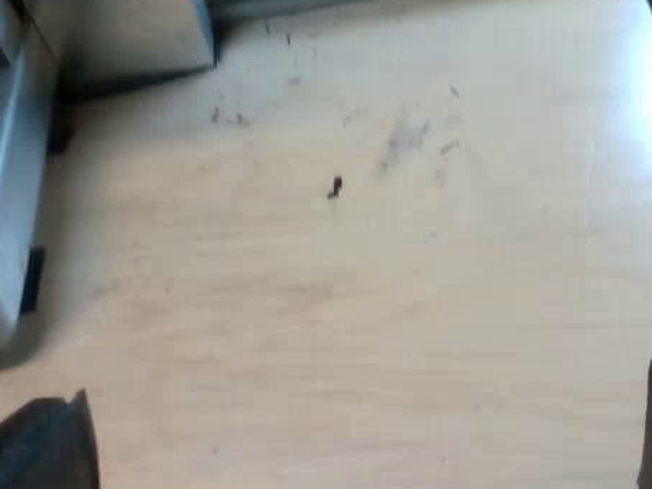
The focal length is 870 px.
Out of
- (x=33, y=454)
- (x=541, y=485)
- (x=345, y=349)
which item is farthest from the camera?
(x=345, y=349)

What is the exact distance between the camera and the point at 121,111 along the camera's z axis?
17.92 inches

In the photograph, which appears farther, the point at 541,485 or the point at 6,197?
the point at 6,197

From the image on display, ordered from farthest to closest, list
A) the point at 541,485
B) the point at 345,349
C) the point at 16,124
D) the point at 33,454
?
the point at 16,124 > the point at 345,349 > the point at 541,485 > the point at 33,454

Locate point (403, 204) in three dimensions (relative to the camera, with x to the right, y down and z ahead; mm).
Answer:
(34, -18, 384)

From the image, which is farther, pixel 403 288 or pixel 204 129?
pixel 204 129

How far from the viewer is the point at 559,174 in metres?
0.379

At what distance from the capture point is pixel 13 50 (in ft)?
1.355

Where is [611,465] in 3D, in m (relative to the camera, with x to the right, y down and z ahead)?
(0.097, 0.075, 0.297)

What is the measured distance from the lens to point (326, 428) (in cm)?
32.4

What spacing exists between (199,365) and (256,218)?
7.7cm

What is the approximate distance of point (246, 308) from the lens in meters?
0.364

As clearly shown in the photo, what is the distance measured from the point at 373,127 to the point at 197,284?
114 mm

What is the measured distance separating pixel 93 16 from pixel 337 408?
0.768 feet

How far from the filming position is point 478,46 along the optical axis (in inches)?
17.30

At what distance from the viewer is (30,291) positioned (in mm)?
390

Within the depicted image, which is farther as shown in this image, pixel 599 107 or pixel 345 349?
pixel 599 107

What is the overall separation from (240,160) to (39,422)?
329 mm

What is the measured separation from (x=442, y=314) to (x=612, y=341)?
0.212 ft

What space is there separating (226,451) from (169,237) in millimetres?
112

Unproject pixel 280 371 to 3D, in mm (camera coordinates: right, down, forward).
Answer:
(-18, 50, 343)

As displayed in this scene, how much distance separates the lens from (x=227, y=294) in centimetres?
37.0

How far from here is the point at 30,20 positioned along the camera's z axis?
1.401 ft
